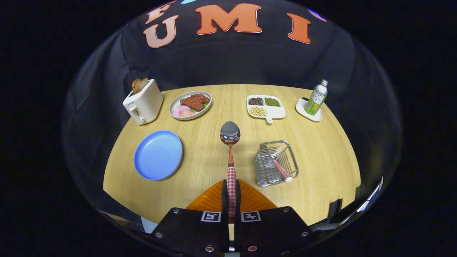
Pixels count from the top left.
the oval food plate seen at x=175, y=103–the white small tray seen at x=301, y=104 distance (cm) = 60.1
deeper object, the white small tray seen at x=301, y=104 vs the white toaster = white small tray
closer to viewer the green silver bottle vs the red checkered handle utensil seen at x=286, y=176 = red checkered handle utensil
